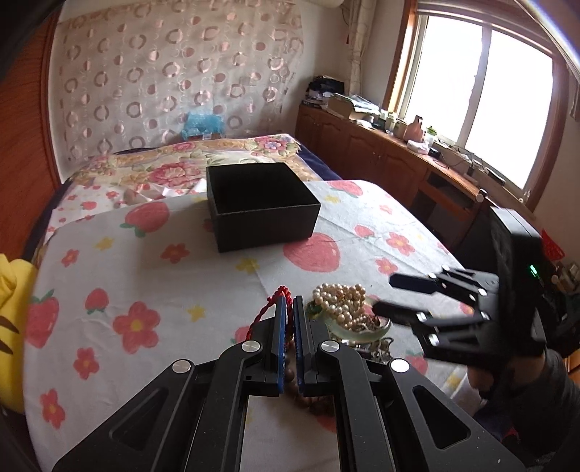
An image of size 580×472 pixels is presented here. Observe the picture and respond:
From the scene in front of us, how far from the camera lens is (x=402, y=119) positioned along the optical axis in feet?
5.215

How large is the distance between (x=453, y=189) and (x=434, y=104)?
2.889ft

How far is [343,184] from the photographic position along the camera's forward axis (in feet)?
1.503

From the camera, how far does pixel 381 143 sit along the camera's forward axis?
1333 millimetres

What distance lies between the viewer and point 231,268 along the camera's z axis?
0.247 meters

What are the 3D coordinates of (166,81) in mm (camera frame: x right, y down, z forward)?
(-1028, -1372, 1257)

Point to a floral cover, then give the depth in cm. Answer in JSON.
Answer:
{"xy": [180, 163], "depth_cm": 103.0}

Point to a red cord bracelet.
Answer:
(265,309)

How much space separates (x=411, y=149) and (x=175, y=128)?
1.919m

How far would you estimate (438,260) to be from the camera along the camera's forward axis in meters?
0.329

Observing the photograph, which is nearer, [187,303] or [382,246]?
[187,303]

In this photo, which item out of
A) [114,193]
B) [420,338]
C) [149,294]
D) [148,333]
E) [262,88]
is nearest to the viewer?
[420,338]

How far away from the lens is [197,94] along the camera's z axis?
4.922 feet

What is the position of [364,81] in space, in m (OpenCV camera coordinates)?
(0.724, -1.606, 1.634)

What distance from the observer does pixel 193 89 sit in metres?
1.449

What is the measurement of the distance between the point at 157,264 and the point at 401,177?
1.454 meters

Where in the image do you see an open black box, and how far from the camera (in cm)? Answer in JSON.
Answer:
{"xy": [268, 226], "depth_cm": 26.1}

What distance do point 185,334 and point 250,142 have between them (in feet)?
4.485

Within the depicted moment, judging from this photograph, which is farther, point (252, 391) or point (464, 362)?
point (464, 362)

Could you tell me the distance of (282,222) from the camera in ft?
0.871
